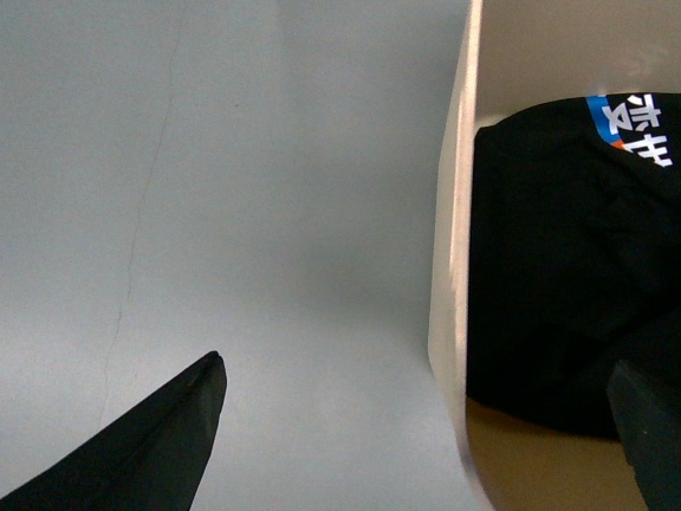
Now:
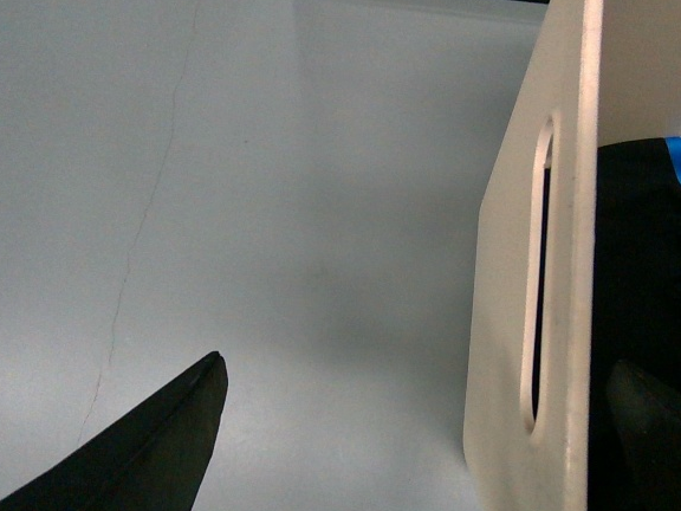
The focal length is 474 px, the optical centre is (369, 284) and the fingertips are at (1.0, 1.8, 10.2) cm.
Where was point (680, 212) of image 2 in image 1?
[596, 158]
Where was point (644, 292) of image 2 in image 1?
[567, 222]
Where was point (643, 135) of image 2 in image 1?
[570, 95]
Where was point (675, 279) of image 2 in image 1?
[592, 211]
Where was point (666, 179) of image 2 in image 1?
[586, 132]
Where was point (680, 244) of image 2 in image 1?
[596, 183]
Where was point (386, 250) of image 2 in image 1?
[363, 208]
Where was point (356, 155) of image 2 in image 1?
[334, 123]
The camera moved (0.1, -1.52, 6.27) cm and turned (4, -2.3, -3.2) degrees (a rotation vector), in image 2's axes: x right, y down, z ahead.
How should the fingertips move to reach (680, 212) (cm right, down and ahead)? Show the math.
In image 1: (596, 158)
Lens distortion: small
Corrected for the turn = (596, 158) rotated by (-4, 2.3, 3.2) degrees = (622, 204)
Disparity in x = 622 - 680 = -58 px
Pixels from centre = 622 - 369 = 253 px
Depth = (focal length * move right - pixels from centre * move ahead) / disparity = (474 * 0.1 - 253 * 6.27) / (-58) = (47.4 - 1586.31) / (-58) = -1538.91 / (-58) = 26.5 cm
Right of the camera ≈ 17.6 cm
Down from the camera ≈ -4.1 cm
From the fingertips = (right, down, depth) - fingertips = (17.6, -4.1, 26.5) - (1.0, 1.8, 10.2) = (16.6, -5.9, 16.3) cm
If I closed now, would that point be between the fingertips? no
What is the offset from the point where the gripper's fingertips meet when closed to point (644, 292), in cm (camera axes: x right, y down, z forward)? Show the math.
In image 1: (567, 222)
Lens distortion: small
Corrected for the turn = (567, 222) rotated by (-4, 2.3, 3.2) degrees = (591, 266)
Disparity in x = 591 - 644 = -53 px
Pixels from centre = 591 - 369 = 222 px
Depth = (focal length * move right - pixels from centre * move ahead) / disparity = (474 * 0.1 - 222 * 6.27) / (-53) = (47.4 - 1391.94) / (-53) = -1344.54 / (-53) = 25.4 cm
Right of the camera ≈ 15.0 cm
Down from the camera ≈ 0.4 cm
From the fingertips = (right, down, depth) - fingertips = (15.0, 0.4, 25.4) - (1.0, 1.8, 10.2) = (14.0, -1.4, 15.2) cm
If I closed now, would that point be between the fingertips? no
